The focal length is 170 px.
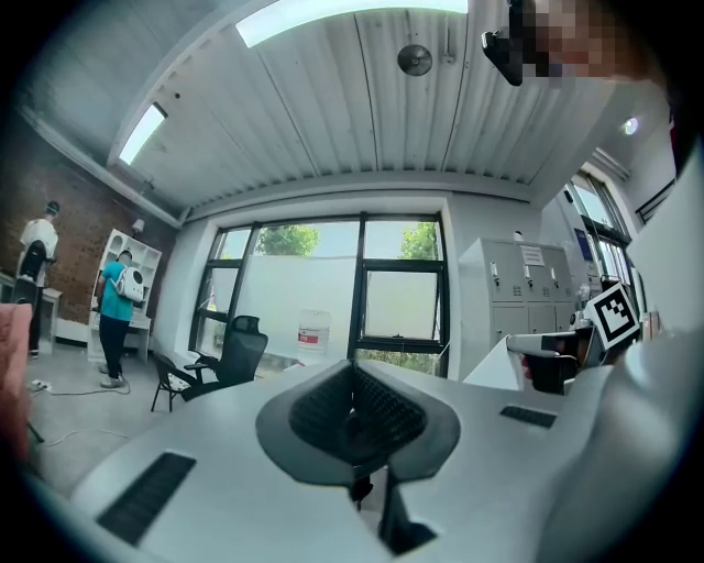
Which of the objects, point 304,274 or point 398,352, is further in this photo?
point 304,274

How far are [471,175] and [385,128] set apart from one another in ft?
4.154

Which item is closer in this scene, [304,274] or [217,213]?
[304,274]

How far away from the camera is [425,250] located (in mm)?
2049

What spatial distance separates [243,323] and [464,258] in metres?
2.324

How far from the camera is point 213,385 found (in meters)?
1.335

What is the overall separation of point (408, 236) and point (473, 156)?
1331 mm

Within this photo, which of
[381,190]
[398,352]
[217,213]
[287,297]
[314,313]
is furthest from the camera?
[217,213]

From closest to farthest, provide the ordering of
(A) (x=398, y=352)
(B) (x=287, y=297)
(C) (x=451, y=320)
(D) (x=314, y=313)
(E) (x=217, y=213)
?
(D) (x=314, y=313) < (C) (x=451, y=320) < (A) (x=398, y=352) < (B) (x=287, y=297) < (E) (x=217, y=213)

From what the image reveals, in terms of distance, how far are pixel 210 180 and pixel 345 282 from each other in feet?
9.127

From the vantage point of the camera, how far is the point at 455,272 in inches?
61.14

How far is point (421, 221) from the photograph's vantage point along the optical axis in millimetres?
2153

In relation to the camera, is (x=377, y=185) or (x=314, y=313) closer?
(x=314, y=313)

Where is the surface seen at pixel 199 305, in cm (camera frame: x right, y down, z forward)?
(-293.3, 47.8, 251.8)

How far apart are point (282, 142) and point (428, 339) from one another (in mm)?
2897

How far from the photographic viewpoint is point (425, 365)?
1680 millimetres

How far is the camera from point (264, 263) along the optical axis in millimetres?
2432

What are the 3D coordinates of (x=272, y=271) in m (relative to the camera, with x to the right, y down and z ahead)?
(-1.212, -0.141, 2.369)

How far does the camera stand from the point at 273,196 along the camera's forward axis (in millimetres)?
2161

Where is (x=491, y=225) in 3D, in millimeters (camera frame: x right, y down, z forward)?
(1648, -649, 1593)

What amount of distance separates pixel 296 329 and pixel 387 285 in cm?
130.6

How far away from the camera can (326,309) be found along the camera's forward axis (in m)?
2.067

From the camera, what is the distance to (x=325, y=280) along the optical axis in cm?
217.3
